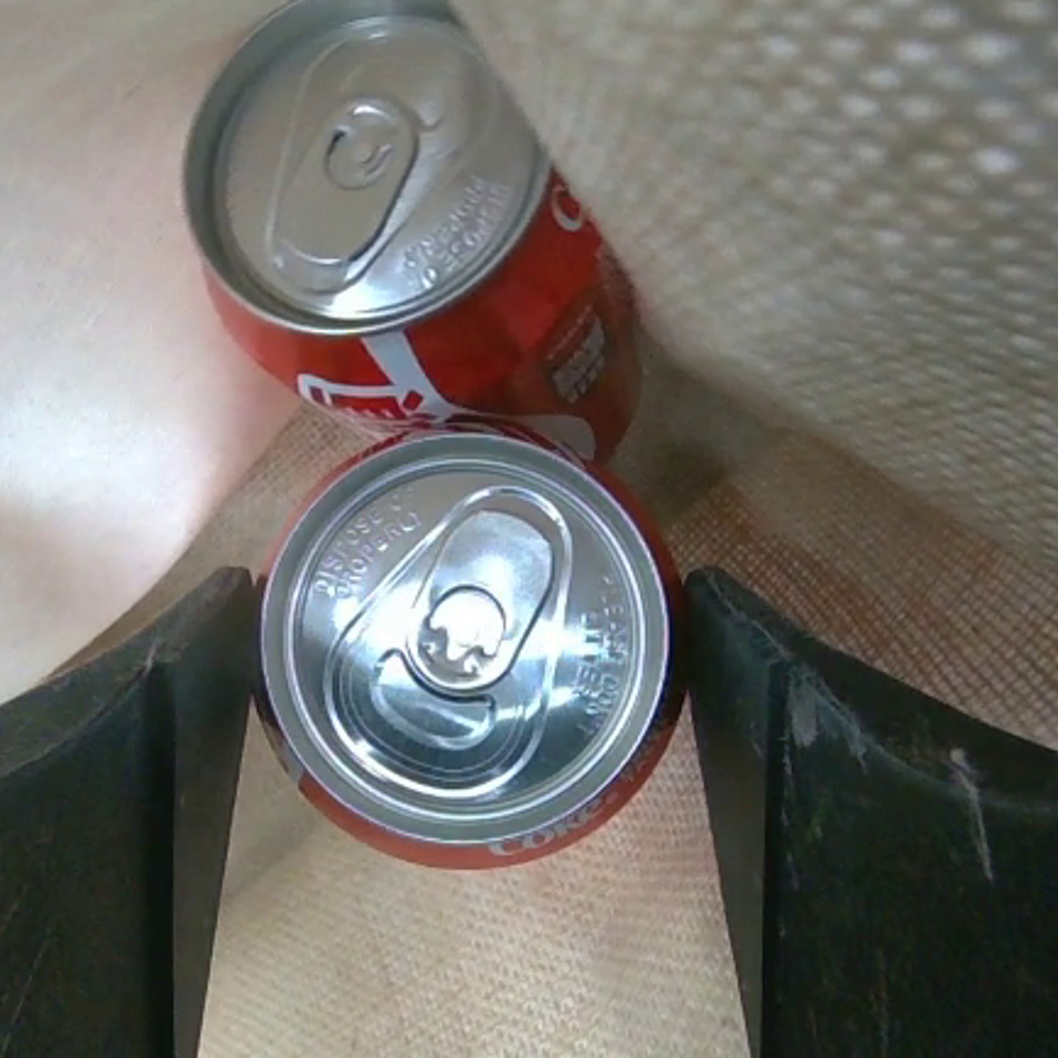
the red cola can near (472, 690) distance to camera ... 12.4 centimetres
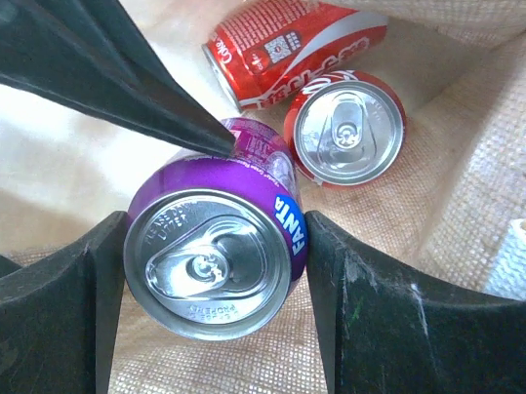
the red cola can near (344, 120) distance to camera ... 19.4 centimetres
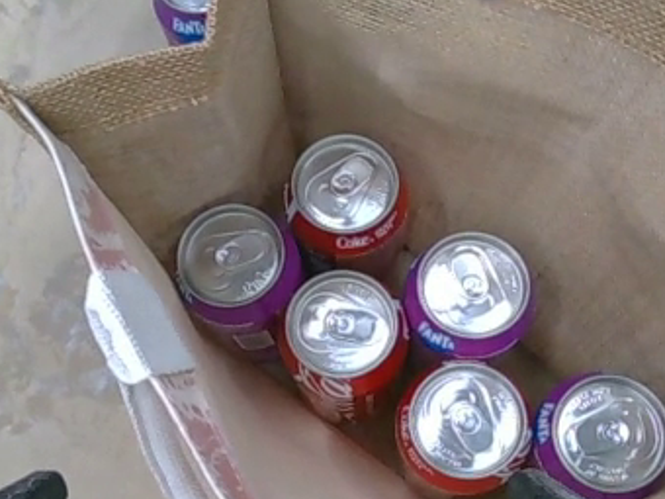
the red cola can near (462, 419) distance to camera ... 35.4 centimetres
